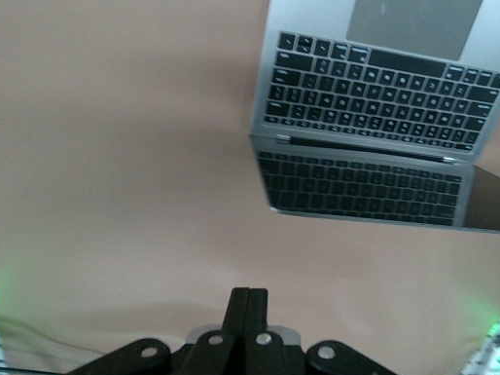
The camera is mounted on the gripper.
Query: I'm wondering how far the black keyboard at (333, 86) is from the laptop at (396, 54). Round it.
Result: 0.08 m
Query: Find the depth of the black keyboard at (333, 86). Round it.
Result: 0.42 m
Query: Jaw opening for the black keyboard at (333, 86)? Round it.
Result: 0.10 m
Query: If I'm looking through this camera, how far away is the laptop at (396, 54)? Round it.
Result: 0.41 m
